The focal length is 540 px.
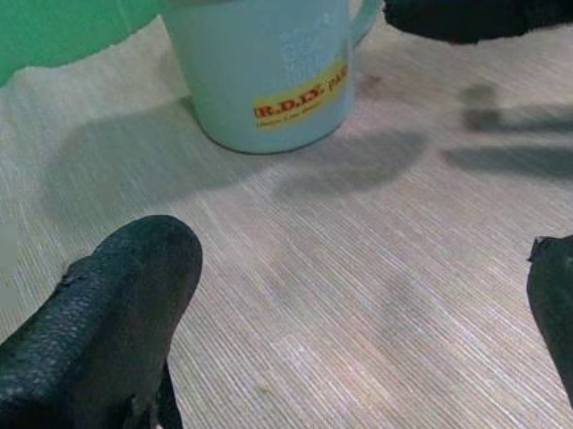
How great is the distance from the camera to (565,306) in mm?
86

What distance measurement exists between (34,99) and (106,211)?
11.1 cm

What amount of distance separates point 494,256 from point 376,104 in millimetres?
100

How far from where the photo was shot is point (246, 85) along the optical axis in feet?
0.70

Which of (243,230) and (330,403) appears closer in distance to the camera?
(330,403)

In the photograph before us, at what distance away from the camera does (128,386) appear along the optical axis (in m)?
0.07

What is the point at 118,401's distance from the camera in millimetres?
72

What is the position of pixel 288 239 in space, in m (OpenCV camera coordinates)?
(0.001, 0.010, 0.208)

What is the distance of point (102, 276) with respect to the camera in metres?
0.08

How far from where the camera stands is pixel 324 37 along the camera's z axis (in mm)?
209

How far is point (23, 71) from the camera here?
0.32 m

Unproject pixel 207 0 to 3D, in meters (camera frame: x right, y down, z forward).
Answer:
(-0.028, -0.076, 0.190)

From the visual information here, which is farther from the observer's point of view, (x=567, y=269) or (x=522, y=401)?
(x=522, y=401)

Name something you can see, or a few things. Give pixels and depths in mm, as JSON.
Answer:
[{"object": "pale green enamel mug", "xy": [259, 19], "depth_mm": 194}]

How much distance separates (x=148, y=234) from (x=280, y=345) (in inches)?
3.92

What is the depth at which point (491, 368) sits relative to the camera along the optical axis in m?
0.16

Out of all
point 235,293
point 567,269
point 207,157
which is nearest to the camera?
point 567,269

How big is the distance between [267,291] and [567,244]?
0.398 ft
